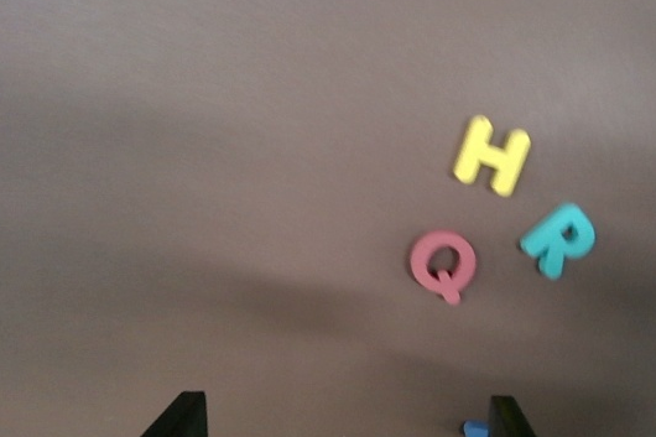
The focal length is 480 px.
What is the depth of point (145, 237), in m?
0.244
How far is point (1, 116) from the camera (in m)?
0.229
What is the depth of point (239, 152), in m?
0.237
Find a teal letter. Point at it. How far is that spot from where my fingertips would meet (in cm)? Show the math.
Where the fingertips would meet: at (348, 418), depth: about 16.4 cm
Teal letter: at (563, 234), depth: about 25.2 cm
Ahead = object depth - fingertip depth = 25.2 - 16.4 = 8.8 cm
Right of the fingertips: about 10.8 cm
Down from the fingertips: about -6.3 cm
Total distance = sqrt(ahead^2 + right^2 + down^2) = sqrt(8.8^2 + 10.8^2 + (-6.3)^2) = 15.3 cm
